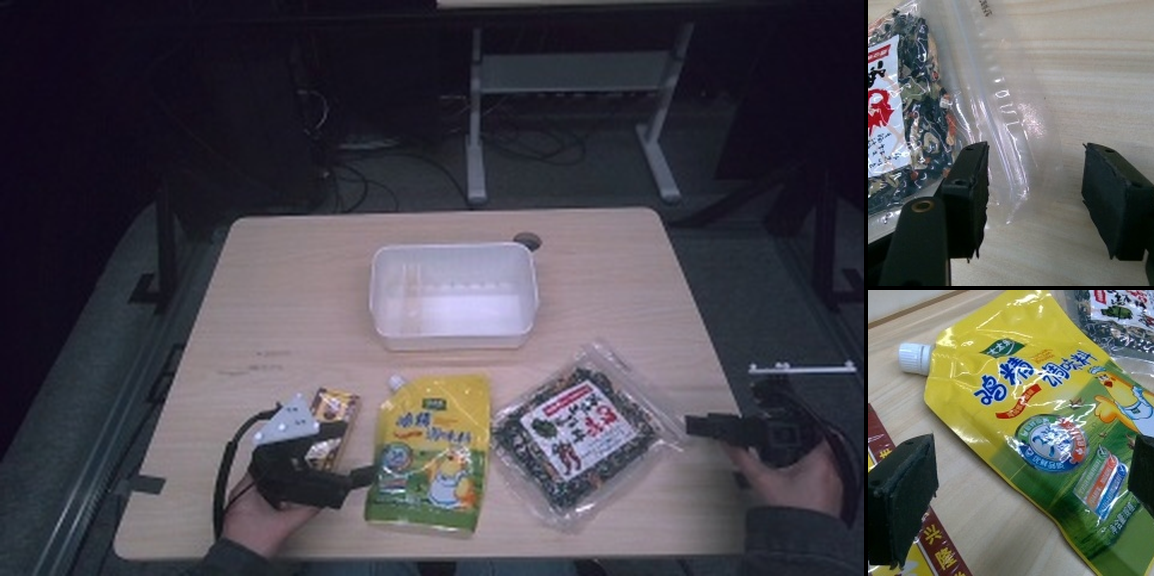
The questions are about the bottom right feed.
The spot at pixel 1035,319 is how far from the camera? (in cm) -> 22.1 centimeters
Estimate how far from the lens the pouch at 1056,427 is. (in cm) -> 15.4 centimeters
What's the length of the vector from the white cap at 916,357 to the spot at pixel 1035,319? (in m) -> 0.108 meters
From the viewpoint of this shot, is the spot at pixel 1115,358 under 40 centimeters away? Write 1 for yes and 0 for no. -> 1
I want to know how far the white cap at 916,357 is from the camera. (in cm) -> 17.2 centimeters
